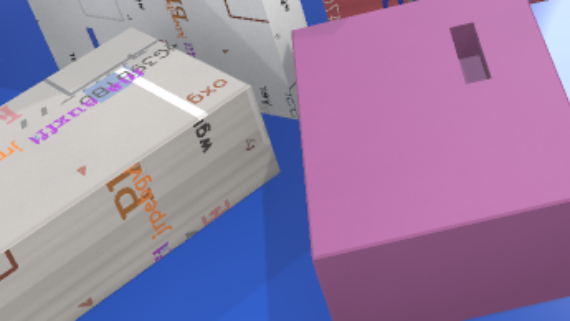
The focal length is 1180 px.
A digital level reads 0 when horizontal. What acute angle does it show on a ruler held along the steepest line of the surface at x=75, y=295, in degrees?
90
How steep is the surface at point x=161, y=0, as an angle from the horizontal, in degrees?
90
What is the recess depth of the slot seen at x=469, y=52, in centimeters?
1.0
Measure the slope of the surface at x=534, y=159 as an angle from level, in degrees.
0
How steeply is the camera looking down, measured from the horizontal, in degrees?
35
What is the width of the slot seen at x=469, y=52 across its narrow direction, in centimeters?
0.6
